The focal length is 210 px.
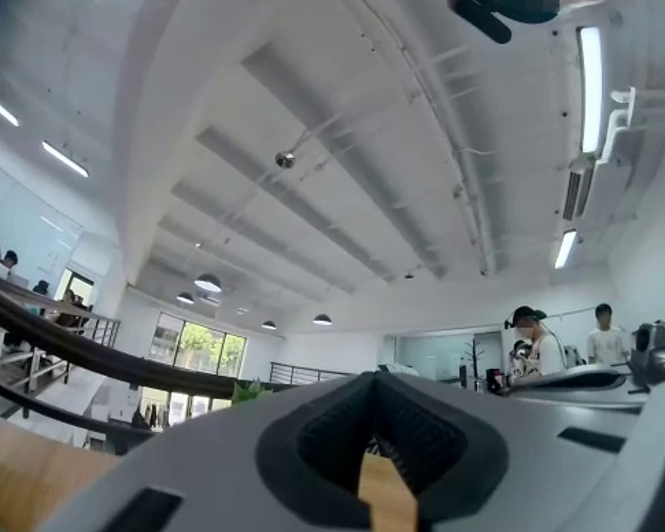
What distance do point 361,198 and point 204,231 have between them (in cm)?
377.9

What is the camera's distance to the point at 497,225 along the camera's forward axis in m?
2.83

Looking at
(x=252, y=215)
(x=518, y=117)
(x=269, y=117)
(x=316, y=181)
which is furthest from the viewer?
(x=252, y=215)

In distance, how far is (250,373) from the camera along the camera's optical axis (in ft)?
22.13

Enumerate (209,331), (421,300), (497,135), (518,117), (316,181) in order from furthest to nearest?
(209,331), (421,300), (316,181), (497,135), (518,117)

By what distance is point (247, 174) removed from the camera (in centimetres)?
301.6

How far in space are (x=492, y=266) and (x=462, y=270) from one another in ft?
3.00

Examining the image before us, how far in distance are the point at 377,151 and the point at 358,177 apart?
0.44 metres

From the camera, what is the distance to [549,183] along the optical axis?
1.82 m

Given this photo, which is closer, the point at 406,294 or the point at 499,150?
the point at 499,150

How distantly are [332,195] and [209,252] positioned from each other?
3.54m

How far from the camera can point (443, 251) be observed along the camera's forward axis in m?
4.07

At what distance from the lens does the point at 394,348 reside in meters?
5.62

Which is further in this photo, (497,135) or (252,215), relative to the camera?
(252,215)

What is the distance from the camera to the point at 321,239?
448.5 cm

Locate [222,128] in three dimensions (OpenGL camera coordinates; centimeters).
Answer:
(-157.5, 188.5, -249.1)

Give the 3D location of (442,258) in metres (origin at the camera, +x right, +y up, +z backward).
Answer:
(2.494, 0.181, -4.312)

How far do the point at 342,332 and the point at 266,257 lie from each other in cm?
320.9

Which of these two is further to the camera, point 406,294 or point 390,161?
point 406,294

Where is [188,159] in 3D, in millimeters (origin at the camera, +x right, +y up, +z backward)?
(-2410, 1716, -2958)

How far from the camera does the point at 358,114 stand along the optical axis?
2042 millimetres

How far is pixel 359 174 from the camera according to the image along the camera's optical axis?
2722 mm

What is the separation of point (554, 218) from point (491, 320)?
2582 millimetres
